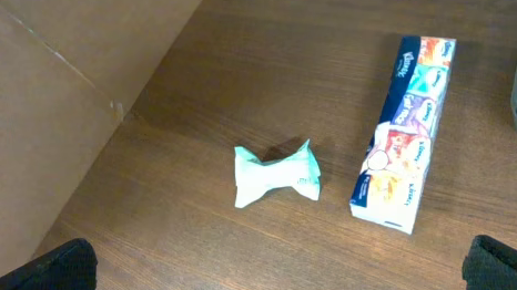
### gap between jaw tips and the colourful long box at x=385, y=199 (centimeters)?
33.1 cm

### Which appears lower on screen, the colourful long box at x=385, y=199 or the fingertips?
the fingertips

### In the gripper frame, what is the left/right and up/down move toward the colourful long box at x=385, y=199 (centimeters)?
10.6 cm to the right; 17.6 cm down

